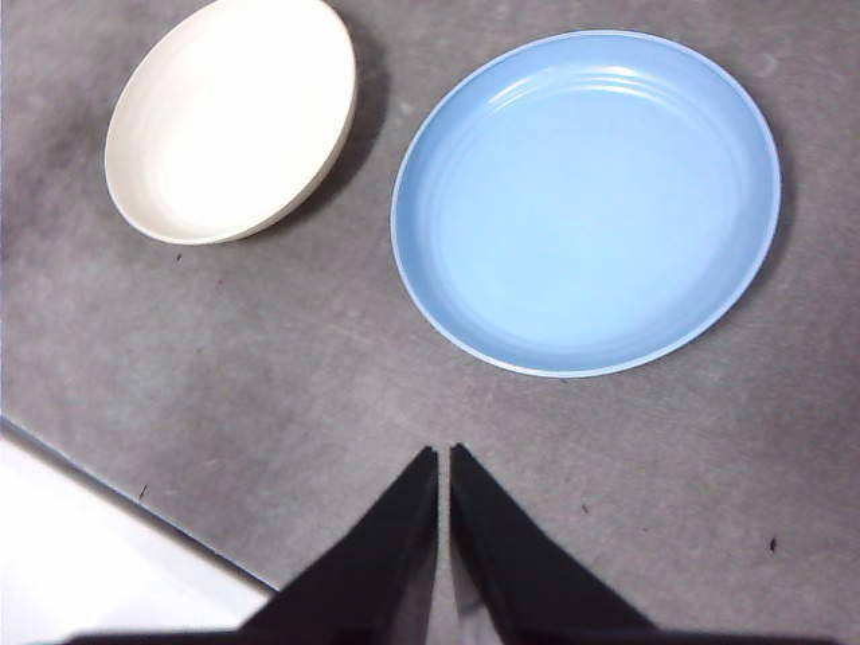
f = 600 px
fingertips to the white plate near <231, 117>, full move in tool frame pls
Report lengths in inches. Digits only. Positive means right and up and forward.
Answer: [-6.0, 2.0, 14.3]
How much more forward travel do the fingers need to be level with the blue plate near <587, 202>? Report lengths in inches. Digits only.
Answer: 9.3
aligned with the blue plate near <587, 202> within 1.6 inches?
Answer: nope
